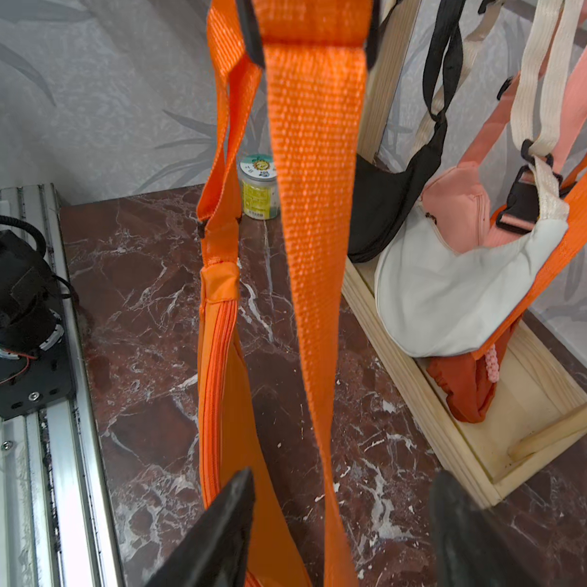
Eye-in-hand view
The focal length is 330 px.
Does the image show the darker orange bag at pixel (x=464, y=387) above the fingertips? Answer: Yes
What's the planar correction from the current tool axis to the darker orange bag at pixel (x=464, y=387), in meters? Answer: 0.149 meters right, 0.183 meters down
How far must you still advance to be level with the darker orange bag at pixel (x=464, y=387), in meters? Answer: About 0.250 meters
